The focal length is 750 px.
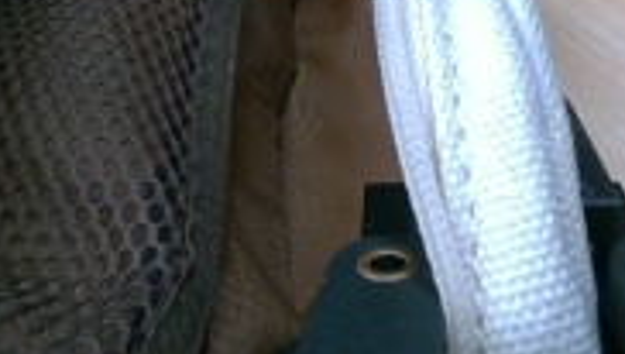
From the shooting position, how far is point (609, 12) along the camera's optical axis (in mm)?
234

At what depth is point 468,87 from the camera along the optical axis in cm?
7.9

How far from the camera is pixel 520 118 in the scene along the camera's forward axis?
7.6 cm

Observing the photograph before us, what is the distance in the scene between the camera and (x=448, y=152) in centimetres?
7.7

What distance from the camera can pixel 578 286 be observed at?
7.0 cm

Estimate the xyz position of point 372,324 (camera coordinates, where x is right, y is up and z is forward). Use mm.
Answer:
(5, -12, 65)

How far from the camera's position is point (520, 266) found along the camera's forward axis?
0.071 metres

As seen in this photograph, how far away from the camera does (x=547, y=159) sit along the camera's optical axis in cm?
7.5

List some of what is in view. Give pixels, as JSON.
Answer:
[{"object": "mesh inner pocket", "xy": [53, 122]}]

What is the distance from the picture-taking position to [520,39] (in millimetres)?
81

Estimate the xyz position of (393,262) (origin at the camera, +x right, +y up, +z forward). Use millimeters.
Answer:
(8, -8, 75)
